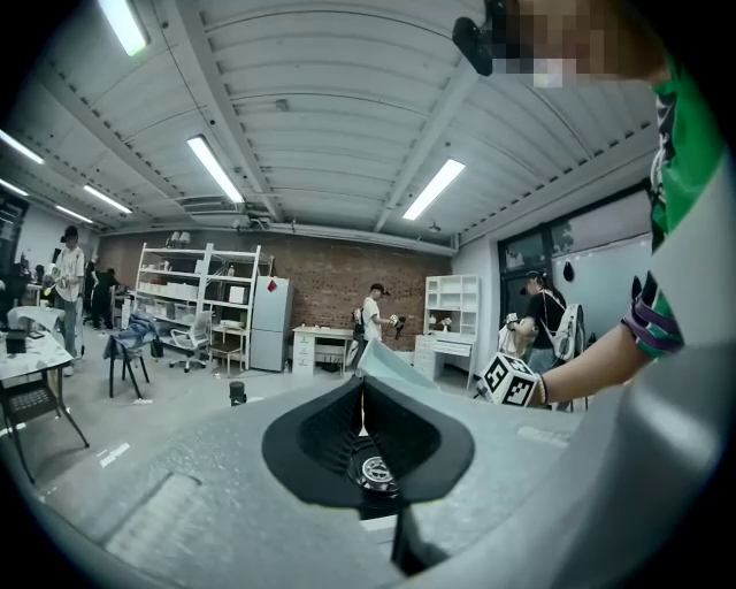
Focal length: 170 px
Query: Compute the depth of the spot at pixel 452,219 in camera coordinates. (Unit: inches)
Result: roughly 115.4 in
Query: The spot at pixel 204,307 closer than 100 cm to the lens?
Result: no
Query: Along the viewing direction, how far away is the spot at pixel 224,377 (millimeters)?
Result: roughly 1959 mm
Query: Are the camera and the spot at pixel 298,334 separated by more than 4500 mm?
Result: no
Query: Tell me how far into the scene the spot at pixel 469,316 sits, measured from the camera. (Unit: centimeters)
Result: roughly 296.5 cm
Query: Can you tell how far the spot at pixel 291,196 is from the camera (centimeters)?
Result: roughly 247.3 cm
